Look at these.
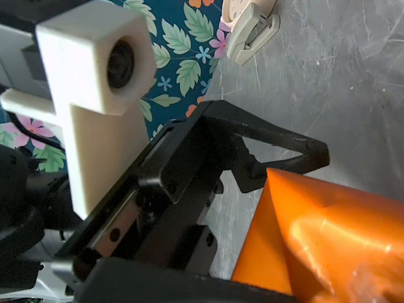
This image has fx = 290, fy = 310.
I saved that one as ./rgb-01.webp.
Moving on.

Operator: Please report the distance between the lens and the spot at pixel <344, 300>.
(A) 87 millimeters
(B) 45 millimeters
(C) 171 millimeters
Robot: (A)
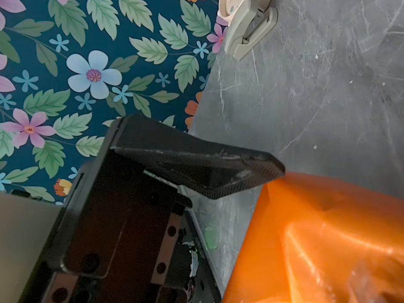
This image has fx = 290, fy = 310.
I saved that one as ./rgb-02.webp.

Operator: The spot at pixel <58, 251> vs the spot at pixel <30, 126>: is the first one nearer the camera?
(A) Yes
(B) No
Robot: (A)
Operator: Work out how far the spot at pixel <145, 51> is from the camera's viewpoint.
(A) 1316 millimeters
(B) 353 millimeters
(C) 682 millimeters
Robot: (C)
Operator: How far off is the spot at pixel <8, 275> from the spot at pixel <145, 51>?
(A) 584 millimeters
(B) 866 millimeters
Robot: (A)
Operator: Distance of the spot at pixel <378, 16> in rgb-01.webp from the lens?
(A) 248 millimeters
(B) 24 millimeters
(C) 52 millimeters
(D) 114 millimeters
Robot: (A)
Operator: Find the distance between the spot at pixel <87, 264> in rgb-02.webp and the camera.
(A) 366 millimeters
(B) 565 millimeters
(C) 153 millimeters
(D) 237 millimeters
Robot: (C)
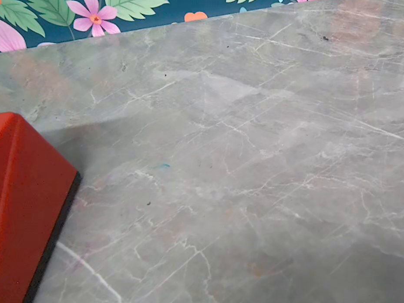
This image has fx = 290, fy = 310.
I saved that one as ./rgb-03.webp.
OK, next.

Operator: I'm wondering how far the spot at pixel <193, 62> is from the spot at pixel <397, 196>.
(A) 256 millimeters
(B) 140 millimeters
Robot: (A)
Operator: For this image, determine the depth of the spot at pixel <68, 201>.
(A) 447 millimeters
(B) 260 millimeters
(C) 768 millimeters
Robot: (B)
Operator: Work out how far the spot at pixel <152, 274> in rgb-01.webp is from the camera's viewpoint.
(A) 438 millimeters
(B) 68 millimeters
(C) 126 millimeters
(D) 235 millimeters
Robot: (C)
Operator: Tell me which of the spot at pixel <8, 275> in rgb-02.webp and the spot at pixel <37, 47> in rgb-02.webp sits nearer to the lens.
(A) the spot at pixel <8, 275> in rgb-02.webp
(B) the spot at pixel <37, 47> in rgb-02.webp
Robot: (A)
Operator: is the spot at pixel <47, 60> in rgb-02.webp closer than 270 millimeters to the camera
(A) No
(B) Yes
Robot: (A)
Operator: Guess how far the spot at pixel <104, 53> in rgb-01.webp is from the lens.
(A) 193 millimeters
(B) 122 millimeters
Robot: (B)
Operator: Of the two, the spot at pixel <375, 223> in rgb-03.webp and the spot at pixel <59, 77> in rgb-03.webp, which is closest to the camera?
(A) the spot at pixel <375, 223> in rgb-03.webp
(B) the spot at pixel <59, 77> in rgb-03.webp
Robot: (A)
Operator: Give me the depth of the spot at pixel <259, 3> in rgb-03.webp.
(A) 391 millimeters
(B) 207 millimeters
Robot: (A)
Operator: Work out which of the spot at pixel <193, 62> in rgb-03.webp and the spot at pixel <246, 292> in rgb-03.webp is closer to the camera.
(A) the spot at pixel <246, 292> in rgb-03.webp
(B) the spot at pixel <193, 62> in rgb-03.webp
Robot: (A)
